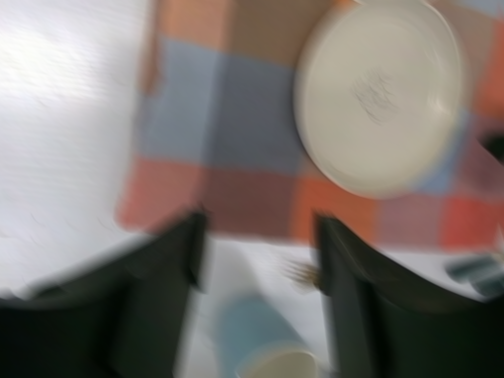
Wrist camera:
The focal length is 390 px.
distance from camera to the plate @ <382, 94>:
40.5 centimetres
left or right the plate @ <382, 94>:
right
